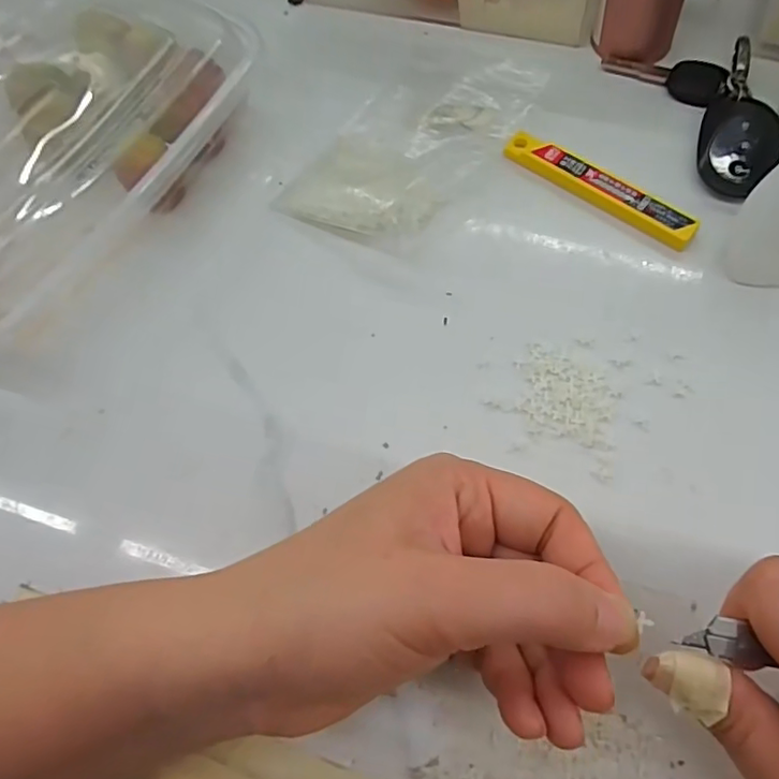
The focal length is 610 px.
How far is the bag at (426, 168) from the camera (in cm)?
30.7
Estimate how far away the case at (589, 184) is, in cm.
29.6
